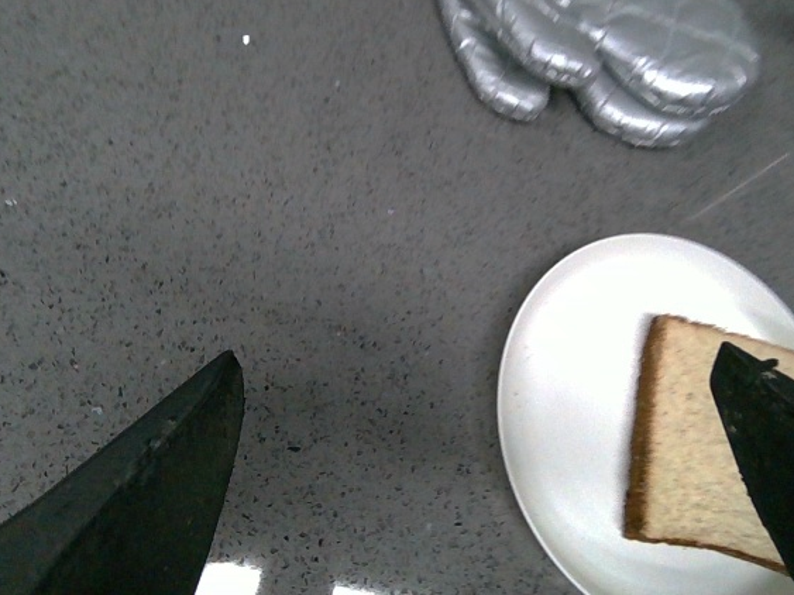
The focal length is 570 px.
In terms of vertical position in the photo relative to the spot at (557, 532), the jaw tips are further up.
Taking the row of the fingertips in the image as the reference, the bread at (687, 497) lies below it.
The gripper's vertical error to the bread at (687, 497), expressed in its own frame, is 153 mm down.
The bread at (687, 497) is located 211 mm from the end effector's fingertips.
